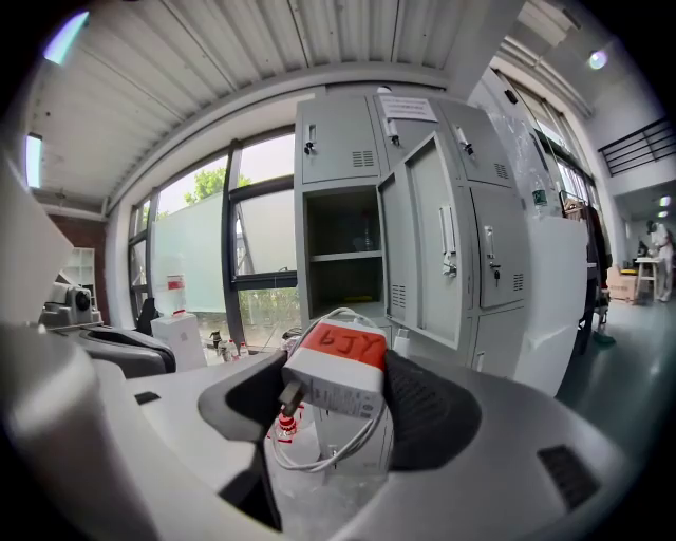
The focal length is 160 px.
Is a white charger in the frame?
Yes.
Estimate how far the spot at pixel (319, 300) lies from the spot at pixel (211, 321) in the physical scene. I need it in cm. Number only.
150.0
